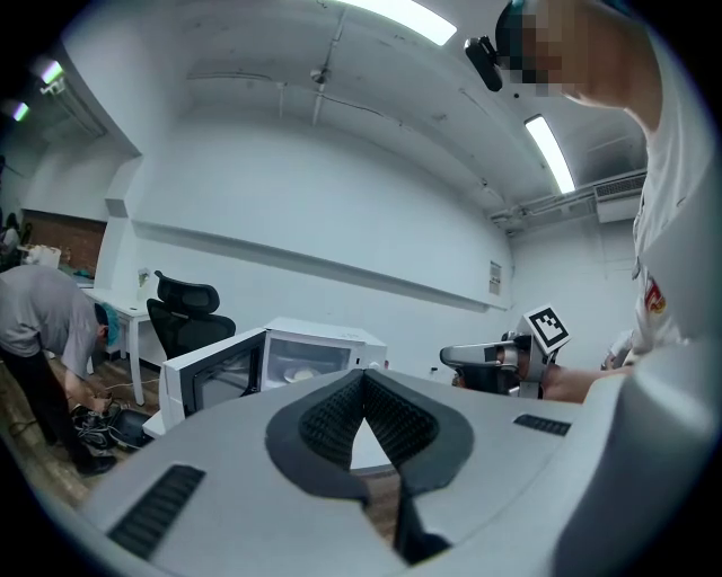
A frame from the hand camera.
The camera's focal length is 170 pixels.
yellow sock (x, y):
No yellow sock visible
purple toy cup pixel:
Not in frame
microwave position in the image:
x=300, y=358
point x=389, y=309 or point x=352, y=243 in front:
Point x=352, y=243
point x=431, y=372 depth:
2.07 meters
